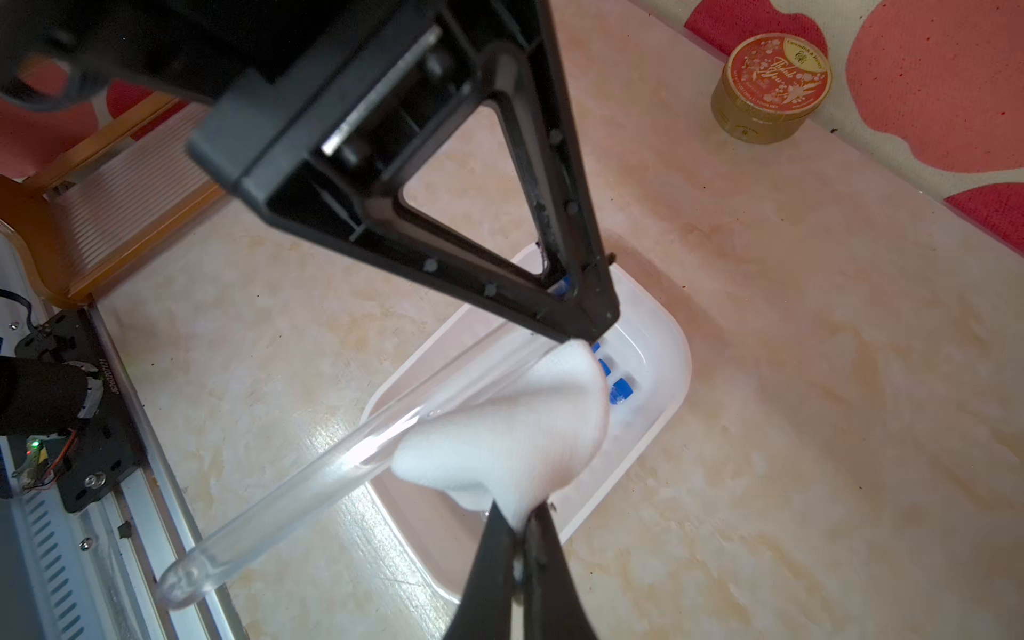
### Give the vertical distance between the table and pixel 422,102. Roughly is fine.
Approx. 29cm

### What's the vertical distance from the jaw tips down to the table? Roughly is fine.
Approx. 23cm

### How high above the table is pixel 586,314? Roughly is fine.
Approx. 24cm

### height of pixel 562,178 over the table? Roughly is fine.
Approx. 27cm

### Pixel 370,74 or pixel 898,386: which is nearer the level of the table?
Pixel 898,386

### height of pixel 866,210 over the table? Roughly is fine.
Approx. 0cm

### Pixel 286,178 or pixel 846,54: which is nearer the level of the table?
Pixel 846,54

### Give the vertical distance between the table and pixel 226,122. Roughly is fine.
Approx. 30cm

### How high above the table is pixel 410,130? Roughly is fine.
Approx. 29cm

